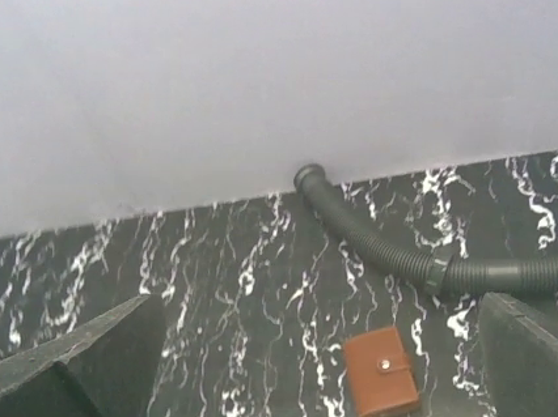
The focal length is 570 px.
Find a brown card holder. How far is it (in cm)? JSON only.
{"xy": [379, 366], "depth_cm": 68.2}
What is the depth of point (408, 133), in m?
0.87
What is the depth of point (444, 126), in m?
0.86
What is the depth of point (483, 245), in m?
0.79
